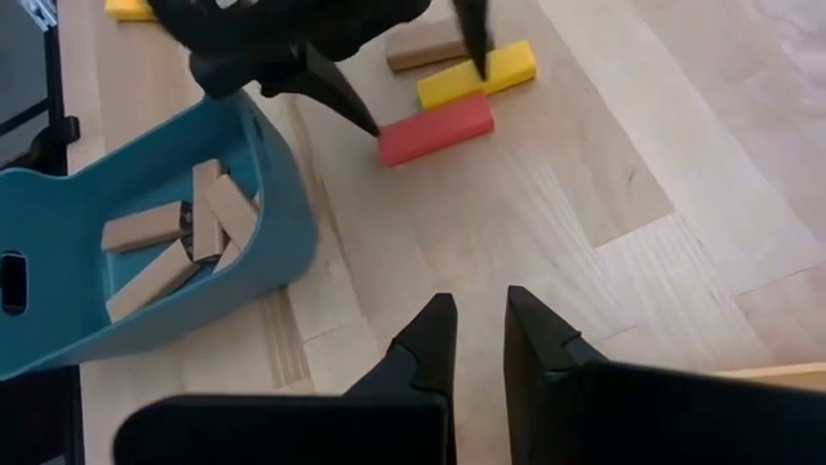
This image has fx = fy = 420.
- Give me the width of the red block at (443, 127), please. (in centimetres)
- I'd put it at 2.5cm.
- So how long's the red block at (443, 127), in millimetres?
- I'd put the red block at (443, 127) at 74mm.
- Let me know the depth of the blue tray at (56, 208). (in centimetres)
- Roughly 30.4cm.
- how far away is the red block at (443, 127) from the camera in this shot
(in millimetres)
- The red block at (443, 127) sits about 265mm away.
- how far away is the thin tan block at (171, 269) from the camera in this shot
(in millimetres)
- Close to 291mm.
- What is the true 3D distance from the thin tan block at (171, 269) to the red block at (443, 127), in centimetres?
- About 21.2cm apart.
